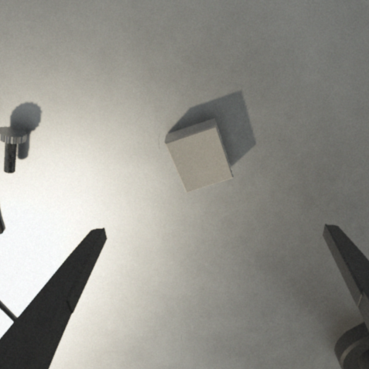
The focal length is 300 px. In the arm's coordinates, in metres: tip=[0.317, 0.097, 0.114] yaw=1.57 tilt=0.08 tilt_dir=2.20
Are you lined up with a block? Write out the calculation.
Block: pixel (199, 156)
Spot straight below the gripper: (206, 151)
Offset right in the picture ≈ -0.006 m
Offset up in the picture ≈ -0.003 m
Picture right, in the arm's axes = (cos(yaw), sin(yaw)) = (cos(1.57), sin(1.57)) = (0.001, 1.000)
Picture up, in the arm's axes = (-sin(yaw), cos(yaw)) = (-1.000, 0.001)
Move = offset right × picture right + offset up × picture up = -0.006 × (0.001, 1.000) + (-0.003) × (-1.000, 0.001) = (0.003, -0.006) m
New position = tip + move = (0.317, 0.097) + (0.003, -0.006) = (0.320, 0.091) m
Distance to move = √(0.003² + (-0.006)²) = 0.007 m
Lined up (within 0.02 m)? 0.007 < 0.02, so yes
